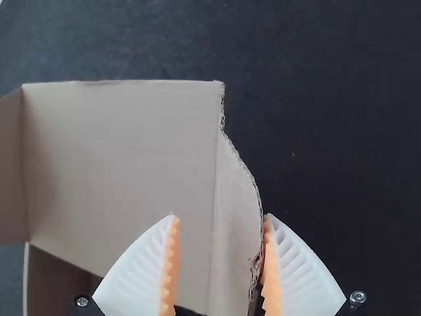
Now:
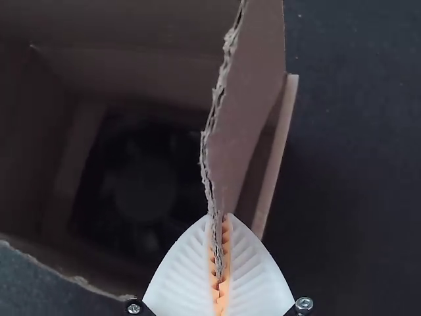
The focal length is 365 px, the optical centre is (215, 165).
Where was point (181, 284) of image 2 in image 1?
moved
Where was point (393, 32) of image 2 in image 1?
[398, 160]
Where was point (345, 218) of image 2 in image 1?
out of view
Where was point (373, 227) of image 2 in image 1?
out of view
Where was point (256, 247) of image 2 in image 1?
moved
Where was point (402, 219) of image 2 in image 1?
out of view
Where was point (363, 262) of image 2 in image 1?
out of view
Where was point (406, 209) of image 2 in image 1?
out of view
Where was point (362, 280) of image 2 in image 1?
out of view
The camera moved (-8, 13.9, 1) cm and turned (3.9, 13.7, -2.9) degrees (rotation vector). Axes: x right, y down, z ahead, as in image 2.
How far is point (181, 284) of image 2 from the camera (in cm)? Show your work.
Match in image 1: it moved, so can't triangulate
Depth ≈ 11.3 cm
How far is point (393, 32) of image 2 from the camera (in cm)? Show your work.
Match in image 1: (398, 160)
Lens distortion: too large to triangulate
Depth ≈ 26.7 cm
